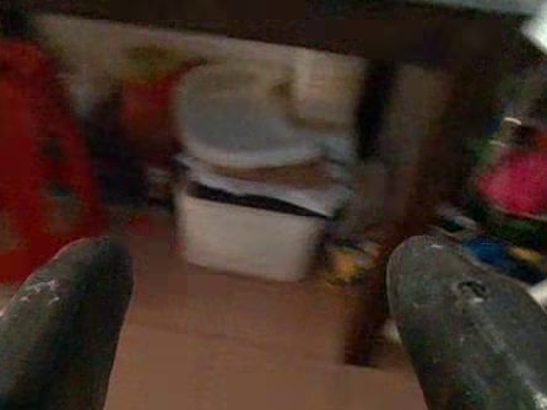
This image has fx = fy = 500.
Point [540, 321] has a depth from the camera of 0.070 m.
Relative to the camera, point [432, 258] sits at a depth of 0.092 m.
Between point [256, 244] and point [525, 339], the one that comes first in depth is point [525, 339].
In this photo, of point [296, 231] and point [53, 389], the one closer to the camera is point [53, 389].
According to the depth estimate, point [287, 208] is 0.949 m from the camera.
